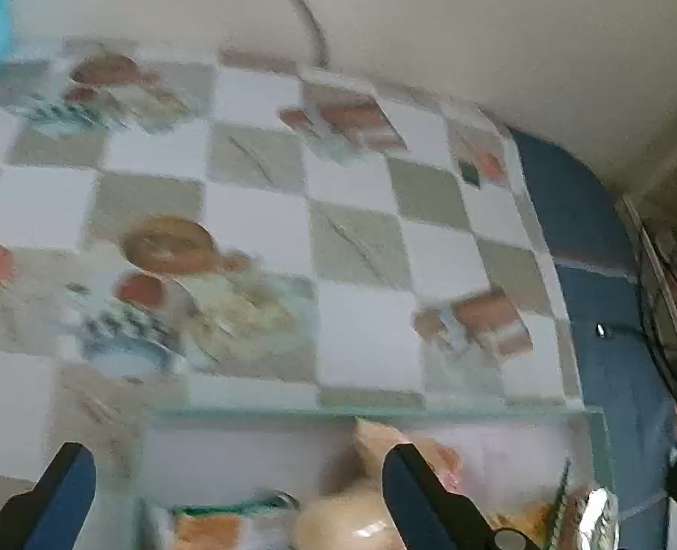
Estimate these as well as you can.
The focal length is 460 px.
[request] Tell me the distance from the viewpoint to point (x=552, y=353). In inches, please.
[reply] 12.2
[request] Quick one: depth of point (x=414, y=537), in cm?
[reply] 8.5
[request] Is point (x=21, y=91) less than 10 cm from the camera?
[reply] No
